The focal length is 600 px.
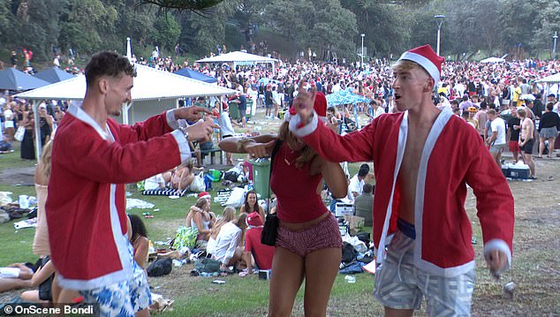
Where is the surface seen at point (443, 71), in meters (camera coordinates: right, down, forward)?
(14.23, -7.60, 52.09)

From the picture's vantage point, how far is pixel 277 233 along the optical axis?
3975 millimetres

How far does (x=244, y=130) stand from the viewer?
24.4 metres

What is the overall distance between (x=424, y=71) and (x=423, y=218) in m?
0.86

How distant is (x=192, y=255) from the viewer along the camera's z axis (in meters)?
9.49

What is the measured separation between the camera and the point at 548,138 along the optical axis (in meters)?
18.1

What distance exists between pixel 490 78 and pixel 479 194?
37.3m

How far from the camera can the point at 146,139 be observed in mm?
3799

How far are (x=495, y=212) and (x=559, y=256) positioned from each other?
5.40 metres

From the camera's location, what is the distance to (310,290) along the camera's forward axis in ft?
12.6

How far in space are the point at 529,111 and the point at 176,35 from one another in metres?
40.3

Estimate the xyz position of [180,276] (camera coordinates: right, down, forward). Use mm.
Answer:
(-1354, 1613, 8172)

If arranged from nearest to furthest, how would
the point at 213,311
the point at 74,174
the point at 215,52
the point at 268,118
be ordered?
the point at 74,174 < the point at 213,311 < the point at 268,118 < the point at 215,52

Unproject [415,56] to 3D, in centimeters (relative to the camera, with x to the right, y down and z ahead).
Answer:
(80, -60, 353)

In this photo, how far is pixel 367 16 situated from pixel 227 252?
211ft

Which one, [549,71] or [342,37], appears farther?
[342,37]

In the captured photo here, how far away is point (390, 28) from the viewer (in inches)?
2771

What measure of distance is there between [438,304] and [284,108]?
28148 millimetres

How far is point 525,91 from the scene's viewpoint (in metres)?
25.9

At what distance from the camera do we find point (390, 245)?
3.56 meters

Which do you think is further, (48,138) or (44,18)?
(44,18)

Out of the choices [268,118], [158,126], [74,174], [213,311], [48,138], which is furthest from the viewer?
[268,118]

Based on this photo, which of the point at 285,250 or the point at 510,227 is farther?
the point at 285,250
